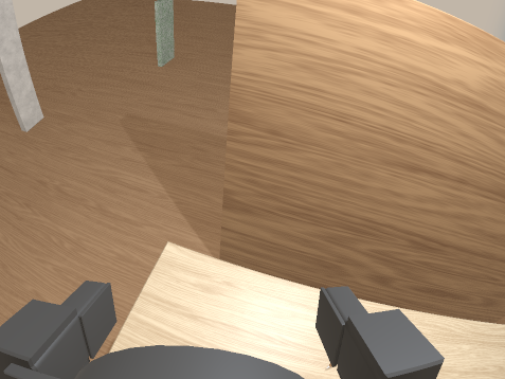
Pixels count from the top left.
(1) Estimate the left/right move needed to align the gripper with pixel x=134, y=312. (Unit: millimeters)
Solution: left: 128
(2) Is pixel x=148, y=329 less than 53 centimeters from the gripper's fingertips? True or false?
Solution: True.
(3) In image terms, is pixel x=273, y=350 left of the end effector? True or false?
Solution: False.
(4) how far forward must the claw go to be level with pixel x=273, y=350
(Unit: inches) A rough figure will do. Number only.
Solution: 8
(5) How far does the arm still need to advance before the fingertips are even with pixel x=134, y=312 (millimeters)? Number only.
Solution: 218
